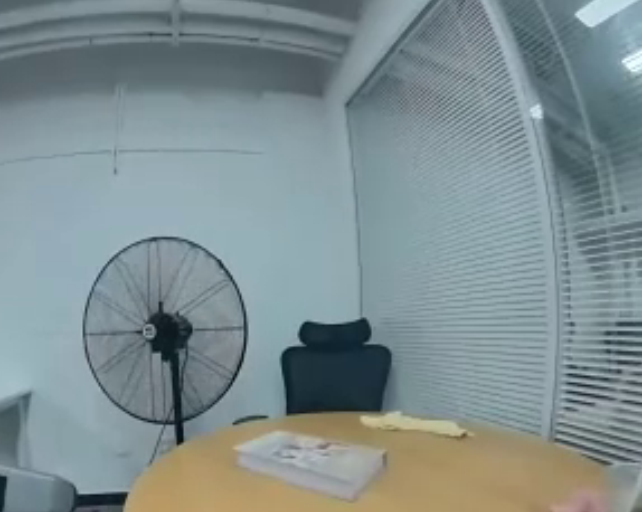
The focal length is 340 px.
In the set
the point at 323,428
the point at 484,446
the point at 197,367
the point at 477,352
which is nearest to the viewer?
the point at 484,446

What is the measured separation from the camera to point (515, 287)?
1048mm

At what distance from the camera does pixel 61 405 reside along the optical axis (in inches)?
54.91

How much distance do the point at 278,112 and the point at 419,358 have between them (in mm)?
1792

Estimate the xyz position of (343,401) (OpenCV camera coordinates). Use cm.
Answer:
(12.0, 65.2, 146.0)

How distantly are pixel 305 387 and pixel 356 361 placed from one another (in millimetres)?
277

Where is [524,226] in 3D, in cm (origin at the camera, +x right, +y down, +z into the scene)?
(62.7, -11.6, 104.4)

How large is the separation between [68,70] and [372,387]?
2.728 metres

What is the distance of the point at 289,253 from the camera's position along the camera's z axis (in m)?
2.058

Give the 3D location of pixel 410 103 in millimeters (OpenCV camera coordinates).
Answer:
(418, -709, 1622)

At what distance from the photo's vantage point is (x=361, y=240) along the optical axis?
6.576ft

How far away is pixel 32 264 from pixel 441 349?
215.6 cm

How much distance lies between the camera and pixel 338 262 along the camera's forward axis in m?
2.104

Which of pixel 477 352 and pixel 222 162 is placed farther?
pixel 222 162

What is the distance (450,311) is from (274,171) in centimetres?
139.1

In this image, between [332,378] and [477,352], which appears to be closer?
[477,352]

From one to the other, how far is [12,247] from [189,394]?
1.433 m

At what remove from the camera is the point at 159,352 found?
4.195 feet

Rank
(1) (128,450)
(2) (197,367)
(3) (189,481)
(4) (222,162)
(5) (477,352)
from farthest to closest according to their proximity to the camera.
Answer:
1. (4) (222,162)
2. (1) (128,450)
3. (2) (197,367)
4. (5) (477,352)
5. (3) (189,481)

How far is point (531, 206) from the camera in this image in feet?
3.367

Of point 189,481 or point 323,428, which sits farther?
point 323,428

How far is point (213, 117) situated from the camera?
2155 mm

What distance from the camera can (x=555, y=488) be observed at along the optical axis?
0.486 m
